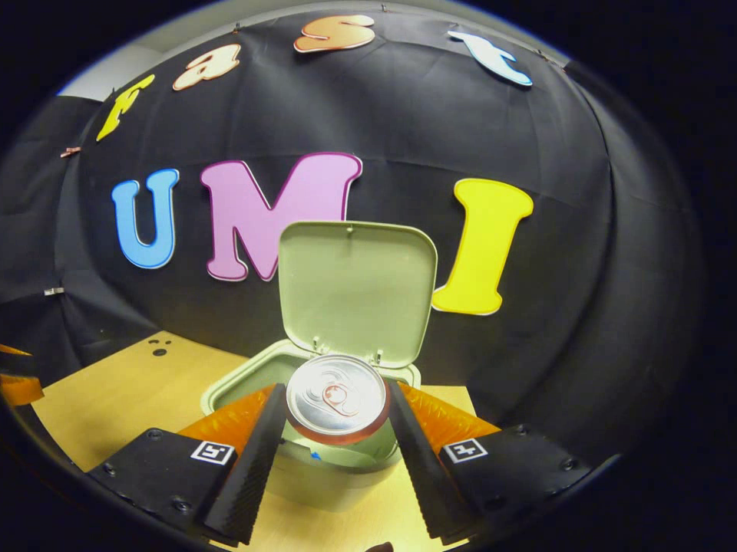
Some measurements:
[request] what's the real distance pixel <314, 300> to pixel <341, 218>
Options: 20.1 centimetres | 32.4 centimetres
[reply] 20.1 centimetres
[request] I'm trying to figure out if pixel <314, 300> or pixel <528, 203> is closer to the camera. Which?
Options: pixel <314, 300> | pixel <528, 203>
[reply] pixel <314, 300>
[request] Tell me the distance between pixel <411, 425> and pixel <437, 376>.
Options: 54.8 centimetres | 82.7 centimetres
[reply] 54.8 centimetres
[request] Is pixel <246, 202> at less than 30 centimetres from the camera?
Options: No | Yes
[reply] No
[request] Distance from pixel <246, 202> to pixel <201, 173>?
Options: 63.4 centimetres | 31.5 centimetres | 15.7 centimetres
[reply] 15.7 centimetres
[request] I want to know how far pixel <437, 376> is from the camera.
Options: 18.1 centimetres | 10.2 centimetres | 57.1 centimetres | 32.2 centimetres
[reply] 57.1 centimetres
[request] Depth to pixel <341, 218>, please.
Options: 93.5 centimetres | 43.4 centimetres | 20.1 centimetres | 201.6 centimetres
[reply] 43.4 centimetres
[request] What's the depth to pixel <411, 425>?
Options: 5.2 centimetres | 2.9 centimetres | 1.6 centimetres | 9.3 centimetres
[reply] 9.3 centimetres
